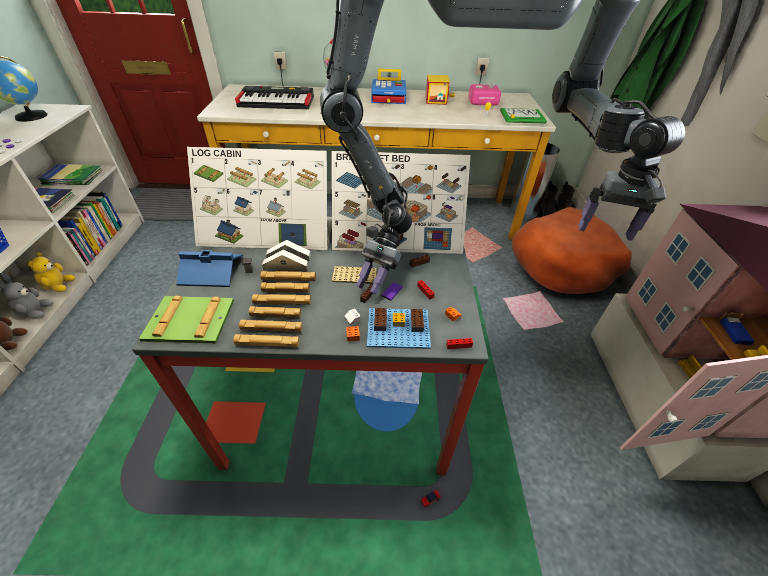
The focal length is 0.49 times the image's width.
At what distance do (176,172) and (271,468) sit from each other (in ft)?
7.94

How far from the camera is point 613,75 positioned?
2373 mm

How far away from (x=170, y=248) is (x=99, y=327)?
0.66 meters

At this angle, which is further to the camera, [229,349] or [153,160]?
[153,160]

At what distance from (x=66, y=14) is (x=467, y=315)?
9.576ft

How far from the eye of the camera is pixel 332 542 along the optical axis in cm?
131.3

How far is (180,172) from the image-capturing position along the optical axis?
2928mm

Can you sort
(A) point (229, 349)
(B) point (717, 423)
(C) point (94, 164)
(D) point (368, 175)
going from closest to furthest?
1. (A) point (229, 349)
2. (D) point (368, 175)
3. (B) point (717, 423)
4. (C) point (94, 164)

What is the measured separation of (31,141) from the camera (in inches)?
69.65

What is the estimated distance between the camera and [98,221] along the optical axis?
225.0 centimetres

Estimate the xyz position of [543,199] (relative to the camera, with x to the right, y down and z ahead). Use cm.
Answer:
(115.2, -63.9, 278.8)

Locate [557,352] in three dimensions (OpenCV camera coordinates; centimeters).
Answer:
(86.2, 32.0, 191.7)

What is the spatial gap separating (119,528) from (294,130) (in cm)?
189.4

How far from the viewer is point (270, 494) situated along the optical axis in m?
1.42

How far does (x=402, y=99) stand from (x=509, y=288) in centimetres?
125.2

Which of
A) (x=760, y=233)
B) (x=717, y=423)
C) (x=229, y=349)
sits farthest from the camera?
(x=717, y=423)

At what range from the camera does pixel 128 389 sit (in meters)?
1.71

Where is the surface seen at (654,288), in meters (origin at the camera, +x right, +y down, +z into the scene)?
(1.106, 0.002, 1.579)

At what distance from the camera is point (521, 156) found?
274.0 centimetres

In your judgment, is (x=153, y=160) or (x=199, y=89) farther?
(x=153, y=160)

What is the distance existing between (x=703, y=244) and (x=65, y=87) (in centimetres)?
347.9

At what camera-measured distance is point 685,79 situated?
1879 millimetres

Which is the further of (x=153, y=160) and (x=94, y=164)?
(x=153, y=160)
